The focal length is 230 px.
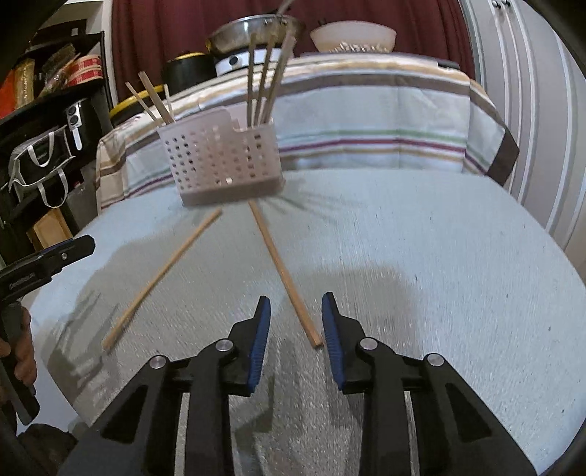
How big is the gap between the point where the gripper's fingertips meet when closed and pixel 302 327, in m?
0.024

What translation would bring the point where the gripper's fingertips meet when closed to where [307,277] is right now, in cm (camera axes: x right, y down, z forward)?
(0.9, -1.2, 5.3)

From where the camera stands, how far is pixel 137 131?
0.495 meters

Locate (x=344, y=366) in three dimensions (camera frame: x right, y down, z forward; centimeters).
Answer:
(1.8, 4.2, 7.0)

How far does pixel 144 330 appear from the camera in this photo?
0.154 m

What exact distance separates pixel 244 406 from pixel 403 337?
0.107 metres

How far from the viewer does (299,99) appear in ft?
1.292

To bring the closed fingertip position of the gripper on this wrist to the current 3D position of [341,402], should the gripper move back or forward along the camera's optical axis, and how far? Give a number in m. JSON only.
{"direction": "back", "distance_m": 0.029}

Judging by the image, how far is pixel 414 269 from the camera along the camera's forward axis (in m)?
0.169

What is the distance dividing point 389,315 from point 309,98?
43.3cm

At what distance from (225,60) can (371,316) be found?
0.703 metres

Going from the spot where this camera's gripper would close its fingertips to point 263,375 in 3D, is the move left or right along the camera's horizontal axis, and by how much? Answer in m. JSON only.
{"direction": "left", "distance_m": 0.020}

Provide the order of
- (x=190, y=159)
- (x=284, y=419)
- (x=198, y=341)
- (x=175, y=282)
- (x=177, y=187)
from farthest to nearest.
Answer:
(x=177, y=187)
(x=190, y=159)
(x=175, y=282)
(x=198, y=341)
(x=284, y=419)

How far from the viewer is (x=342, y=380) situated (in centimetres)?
6.5

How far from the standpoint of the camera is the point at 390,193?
28.1cm

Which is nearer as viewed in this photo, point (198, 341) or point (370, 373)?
point (370, 373)

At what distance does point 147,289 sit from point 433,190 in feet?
1.262

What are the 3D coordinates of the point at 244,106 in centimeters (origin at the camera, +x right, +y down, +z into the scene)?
(-7.9, -22.4, 30.0)

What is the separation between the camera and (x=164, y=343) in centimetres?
14.3

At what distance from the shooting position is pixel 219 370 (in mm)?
65

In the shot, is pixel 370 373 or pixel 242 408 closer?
pixel 370 373

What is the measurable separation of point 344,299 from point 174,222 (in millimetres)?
277

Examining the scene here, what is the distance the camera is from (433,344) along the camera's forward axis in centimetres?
11.4

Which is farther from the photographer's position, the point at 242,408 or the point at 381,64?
the point at 381,64

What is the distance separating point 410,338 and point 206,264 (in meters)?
0.193

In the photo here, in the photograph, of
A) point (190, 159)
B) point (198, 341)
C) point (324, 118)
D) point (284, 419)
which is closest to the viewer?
point (284, 419)

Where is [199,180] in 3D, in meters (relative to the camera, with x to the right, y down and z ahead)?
(-0.152, -0.107, 0.325)
